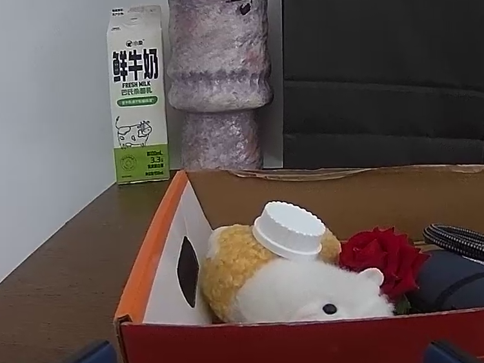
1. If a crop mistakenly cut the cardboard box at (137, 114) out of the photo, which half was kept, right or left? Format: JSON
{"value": "right"}
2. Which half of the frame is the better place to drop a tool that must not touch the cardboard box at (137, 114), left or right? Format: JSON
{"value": "right"}
